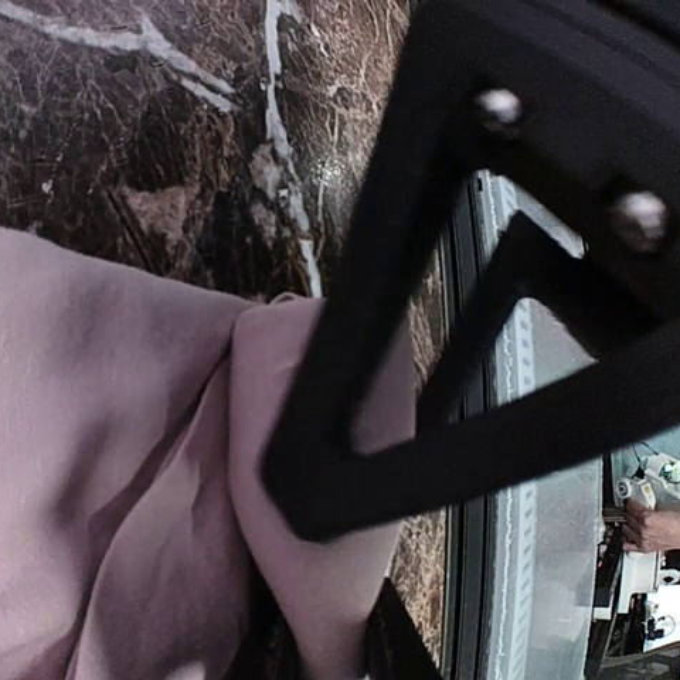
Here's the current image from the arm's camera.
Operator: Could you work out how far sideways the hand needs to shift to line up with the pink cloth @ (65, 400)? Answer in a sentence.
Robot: The lateral move that lines the hand up with the pink cloth @ (65, 400) is 4.5 cm left.
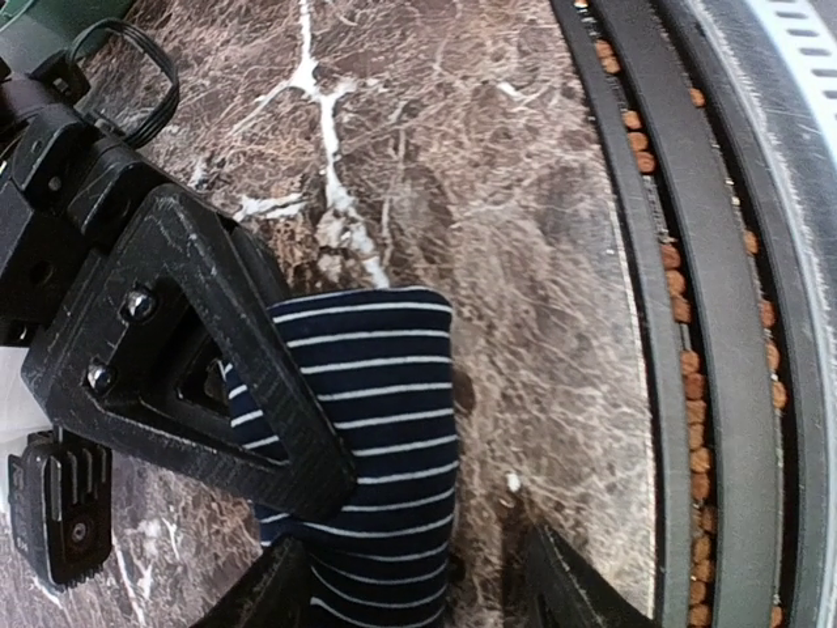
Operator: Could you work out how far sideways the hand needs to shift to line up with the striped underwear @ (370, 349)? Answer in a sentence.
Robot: The lateral move that lines the hand up with the striped underwear @ (370, 349) is 1.1 cm left.
